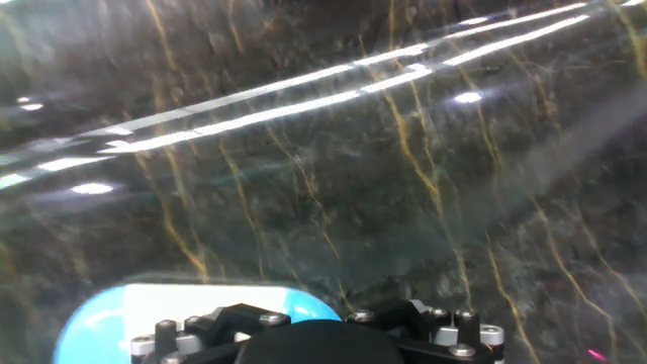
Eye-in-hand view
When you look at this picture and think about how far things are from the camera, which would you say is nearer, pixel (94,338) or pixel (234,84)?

pixel (94,338)

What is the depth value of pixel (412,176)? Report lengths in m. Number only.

0.261

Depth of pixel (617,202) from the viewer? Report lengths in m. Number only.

0.259

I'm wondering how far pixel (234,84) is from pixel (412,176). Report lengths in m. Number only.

0.117

